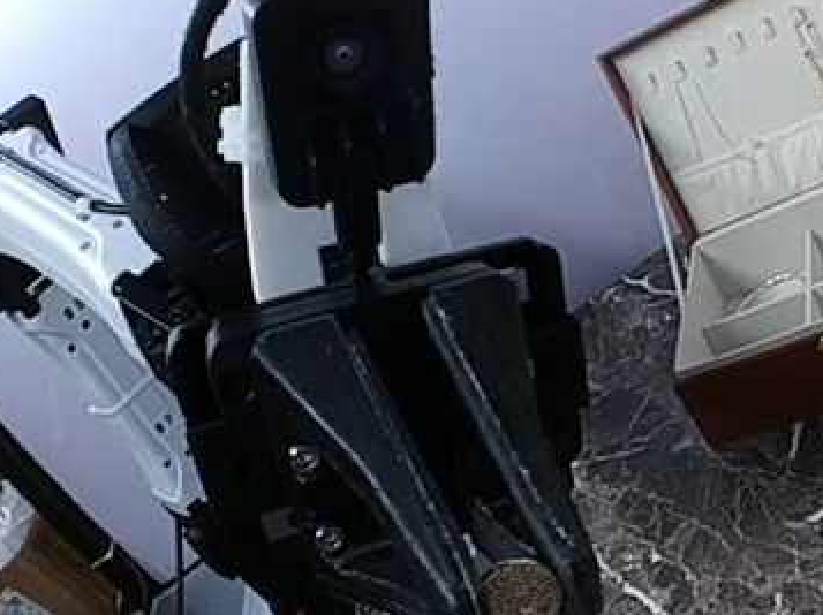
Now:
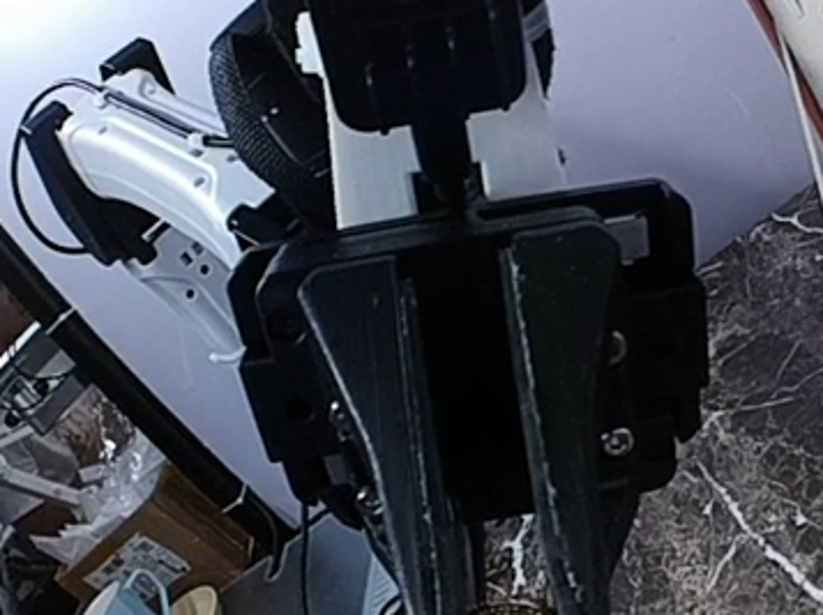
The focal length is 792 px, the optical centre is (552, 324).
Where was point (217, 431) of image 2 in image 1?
[88, 486]
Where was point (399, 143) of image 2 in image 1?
[314, 220]
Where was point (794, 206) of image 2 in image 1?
[644, 269]
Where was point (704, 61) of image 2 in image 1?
[562, 131]
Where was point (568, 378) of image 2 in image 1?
moved
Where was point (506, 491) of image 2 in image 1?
moved
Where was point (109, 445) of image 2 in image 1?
out of view
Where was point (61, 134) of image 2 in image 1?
out of view
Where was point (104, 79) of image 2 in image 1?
out of view
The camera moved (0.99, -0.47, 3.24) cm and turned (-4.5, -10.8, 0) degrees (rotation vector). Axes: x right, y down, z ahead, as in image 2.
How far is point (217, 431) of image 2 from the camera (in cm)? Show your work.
In image 1: (88, 486)
Lens distortion: too large to triangulate
Depth ≈ 81.5 cm
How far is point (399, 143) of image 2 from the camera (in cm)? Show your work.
In image 1: (314, 220)
Lens distortion: too large to triangulate
Depth ≈ 16.4 cm
